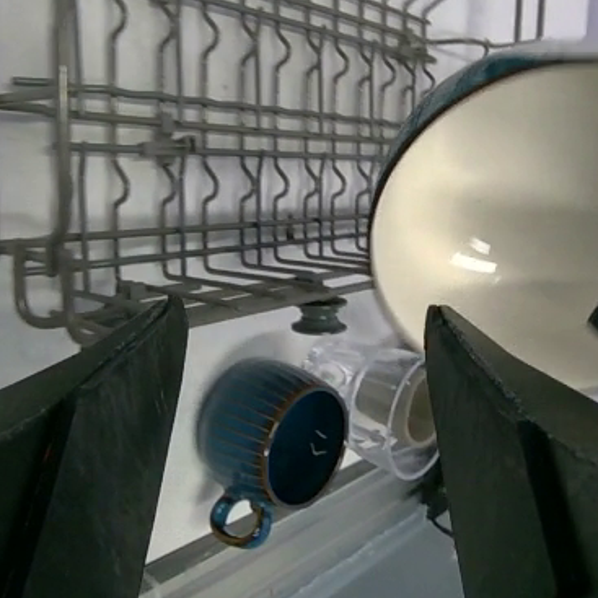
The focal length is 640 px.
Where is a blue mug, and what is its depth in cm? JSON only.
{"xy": [272, 421], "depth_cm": 35.4}
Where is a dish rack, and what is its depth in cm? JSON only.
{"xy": [219, 21], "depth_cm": 36.5}
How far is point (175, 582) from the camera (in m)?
0.39
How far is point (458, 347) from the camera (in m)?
0.11
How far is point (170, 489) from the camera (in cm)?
37.7
